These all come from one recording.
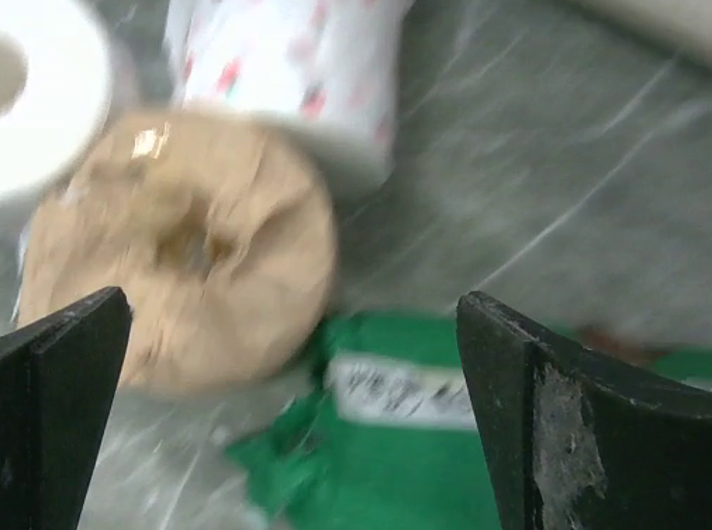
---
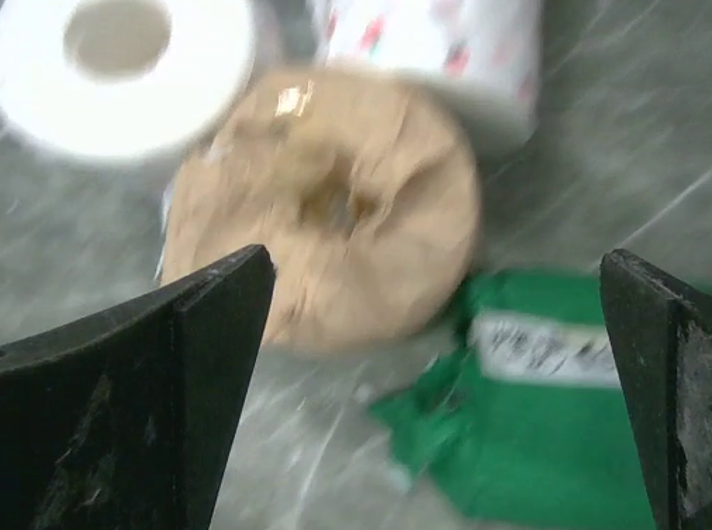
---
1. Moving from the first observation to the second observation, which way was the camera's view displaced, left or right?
left
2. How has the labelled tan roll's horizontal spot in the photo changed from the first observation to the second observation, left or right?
right
